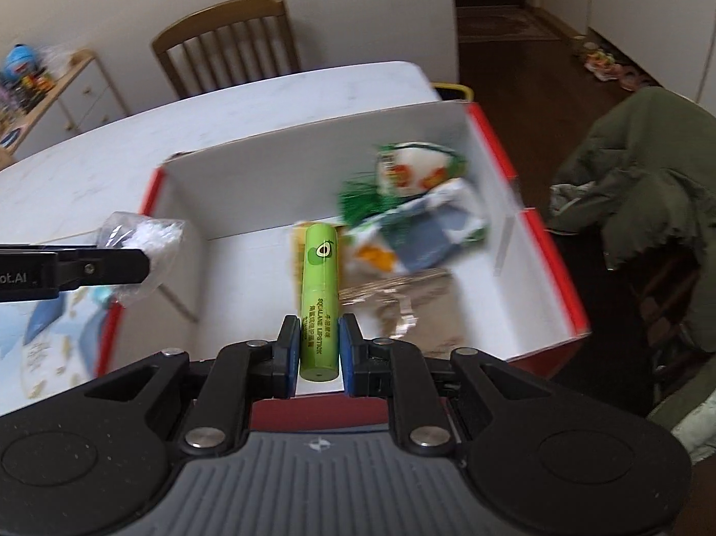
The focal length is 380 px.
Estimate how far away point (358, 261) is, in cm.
29.4
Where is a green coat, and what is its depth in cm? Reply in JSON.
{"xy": [650, 198], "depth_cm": 42.0}
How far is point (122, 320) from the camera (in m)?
0.226
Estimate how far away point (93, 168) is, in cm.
58.1
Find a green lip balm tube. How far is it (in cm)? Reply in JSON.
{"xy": [319, 295], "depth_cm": 13.5}
